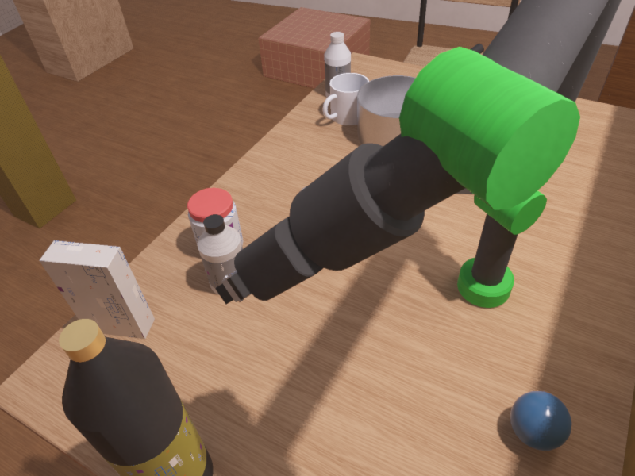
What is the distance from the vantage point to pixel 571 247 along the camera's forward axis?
84.5cm

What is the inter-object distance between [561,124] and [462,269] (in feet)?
1.833

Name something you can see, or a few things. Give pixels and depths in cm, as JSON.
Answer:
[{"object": "ball", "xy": [540, 420], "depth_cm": 57.8}, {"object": "box", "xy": [99, 286], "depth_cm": 67.5}, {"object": "mug", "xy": [343, 99], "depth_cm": 108.9}, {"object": "bottle", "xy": [218, 249], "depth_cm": 73.9}]

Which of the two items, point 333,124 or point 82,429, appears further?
point 333,124

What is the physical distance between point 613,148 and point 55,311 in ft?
6.315

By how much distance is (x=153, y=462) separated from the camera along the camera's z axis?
48.4 cm

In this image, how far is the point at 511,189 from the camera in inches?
9.98

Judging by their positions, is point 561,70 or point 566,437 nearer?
point 561,70

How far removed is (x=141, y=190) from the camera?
244.4cm

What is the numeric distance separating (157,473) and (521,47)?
0.489m

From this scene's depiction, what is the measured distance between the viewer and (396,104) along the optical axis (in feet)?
3.724

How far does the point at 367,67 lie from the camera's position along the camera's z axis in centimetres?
132.1

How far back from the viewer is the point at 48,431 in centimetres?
66.4

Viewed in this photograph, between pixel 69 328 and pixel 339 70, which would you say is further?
pixel 339 70

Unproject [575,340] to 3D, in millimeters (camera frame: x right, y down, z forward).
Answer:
(370, 148, 720)

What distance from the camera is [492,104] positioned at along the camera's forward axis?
23.4cm

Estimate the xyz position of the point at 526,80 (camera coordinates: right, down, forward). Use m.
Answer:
(0.101, -0.076, 0.243)

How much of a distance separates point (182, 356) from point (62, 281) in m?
0.196
